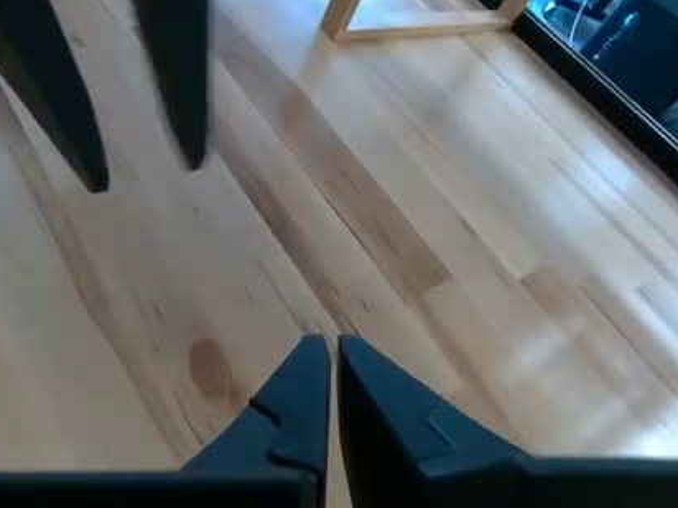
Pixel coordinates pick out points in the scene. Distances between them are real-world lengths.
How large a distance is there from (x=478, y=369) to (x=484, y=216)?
0.391 ft

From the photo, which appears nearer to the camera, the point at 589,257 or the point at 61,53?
the point at 61,53

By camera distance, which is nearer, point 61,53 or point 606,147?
point 61,53

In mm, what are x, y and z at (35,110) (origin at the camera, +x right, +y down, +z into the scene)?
(-63, -30, 105)

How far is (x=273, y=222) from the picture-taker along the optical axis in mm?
273

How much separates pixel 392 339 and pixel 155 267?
0.12 m

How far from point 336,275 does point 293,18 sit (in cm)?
23.7

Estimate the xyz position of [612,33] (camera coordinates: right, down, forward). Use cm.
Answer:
(139.9, -113.5, 292.6)

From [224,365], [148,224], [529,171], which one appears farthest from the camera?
[529,171]

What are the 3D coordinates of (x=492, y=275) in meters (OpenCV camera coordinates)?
(0.089, 0.013, 0.323)

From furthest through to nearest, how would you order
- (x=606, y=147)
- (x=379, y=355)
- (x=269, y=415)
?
1. (x=606, y=147)
2. (x=379, y=355)
3. (x=269, y=415)

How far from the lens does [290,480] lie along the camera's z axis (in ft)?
0.11

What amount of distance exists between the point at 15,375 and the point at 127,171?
0.11 metres

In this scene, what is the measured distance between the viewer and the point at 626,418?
0.30 metres

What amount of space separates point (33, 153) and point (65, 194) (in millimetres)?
28

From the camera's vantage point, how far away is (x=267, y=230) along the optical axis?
26.8 centimetres

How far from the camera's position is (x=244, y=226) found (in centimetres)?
26.3

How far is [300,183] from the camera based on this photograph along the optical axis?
300 mm

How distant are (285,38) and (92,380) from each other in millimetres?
289

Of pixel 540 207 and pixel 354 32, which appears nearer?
pixel 540 207

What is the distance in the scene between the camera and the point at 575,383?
11.71 inches

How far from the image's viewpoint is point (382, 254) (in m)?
0.29

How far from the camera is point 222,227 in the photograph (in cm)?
25.7
